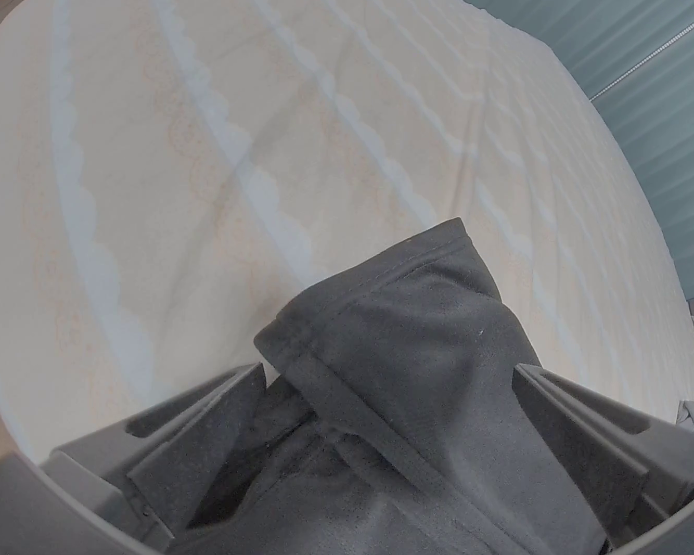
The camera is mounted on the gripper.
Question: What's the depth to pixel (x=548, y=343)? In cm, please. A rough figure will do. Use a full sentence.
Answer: Pixel (x=548, y=343) lies at roughly 17 centimetres from the camera.

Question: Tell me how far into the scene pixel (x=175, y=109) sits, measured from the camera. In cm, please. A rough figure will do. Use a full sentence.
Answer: Pixel (x=175, y=109) appears at a camera distance of 11 centimetres.

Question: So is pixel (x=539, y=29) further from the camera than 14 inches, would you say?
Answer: yes

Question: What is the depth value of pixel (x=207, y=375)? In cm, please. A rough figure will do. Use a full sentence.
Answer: The range from the camera to pixel (x=207, y=375) is 10 centimetres.

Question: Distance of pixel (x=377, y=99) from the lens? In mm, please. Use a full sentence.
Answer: Pixel (x=377, y=99) has a depth from the camera of 168 millimetres.

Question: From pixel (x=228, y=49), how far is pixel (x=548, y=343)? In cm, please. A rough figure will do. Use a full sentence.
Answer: Measured point to point, pixel (x=228, y=49) and pixel (x=548, y=343) are 31 centimetres apart.

